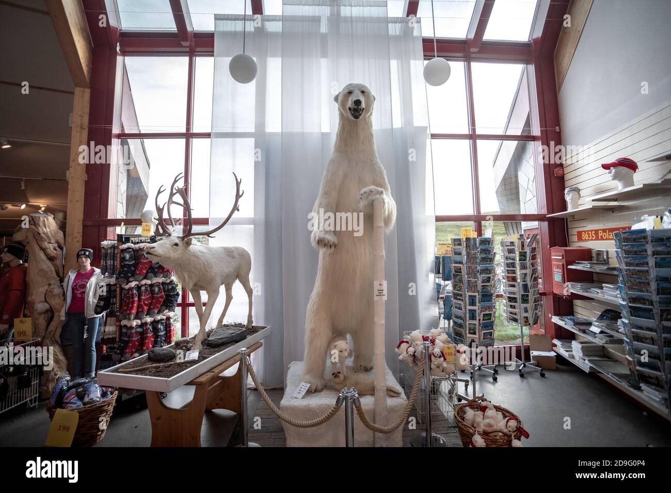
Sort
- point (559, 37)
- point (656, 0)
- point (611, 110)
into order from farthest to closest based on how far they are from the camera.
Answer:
point (559, 37) → point (611, 110) → point (656, 0)

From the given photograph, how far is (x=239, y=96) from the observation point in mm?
3162

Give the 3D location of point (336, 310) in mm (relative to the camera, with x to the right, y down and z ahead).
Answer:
(6, 484, 2012)

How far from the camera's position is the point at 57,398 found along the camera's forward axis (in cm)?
212

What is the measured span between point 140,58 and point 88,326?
3679 mm

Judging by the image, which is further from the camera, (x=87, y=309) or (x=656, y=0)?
(x=87, y=309)

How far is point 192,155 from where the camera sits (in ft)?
12.0

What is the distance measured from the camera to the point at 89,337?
2.79 m

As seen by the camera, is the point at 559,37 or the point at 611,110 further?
the point at 559,37

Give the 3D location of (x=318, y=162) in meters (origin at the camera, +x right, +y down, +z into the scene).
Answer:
(-0.19, -0.95, 3.03)

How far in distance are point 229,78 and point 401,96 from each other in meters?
2.03

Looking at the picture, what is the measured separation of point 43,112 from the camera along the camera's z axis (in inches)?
133

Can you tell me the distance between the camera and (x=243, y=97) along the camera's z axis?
3.17 metres

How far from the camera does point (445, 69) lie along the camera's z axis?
283 cm

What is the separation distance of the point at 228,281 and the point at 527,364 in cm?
353

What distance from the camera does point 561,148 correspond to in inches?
144

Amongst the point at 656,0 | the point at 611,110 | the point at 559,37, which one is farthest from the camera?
the point at 559,37

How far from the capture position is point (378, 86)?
308cm

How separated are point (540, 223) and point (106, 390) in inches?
211

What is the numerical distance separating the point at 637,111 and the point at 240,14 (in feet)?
13.9

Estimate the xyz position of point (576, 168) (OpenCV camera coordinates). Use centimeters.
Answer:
(308, -100, 342)

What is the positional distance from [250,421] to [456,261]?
9.09 feet
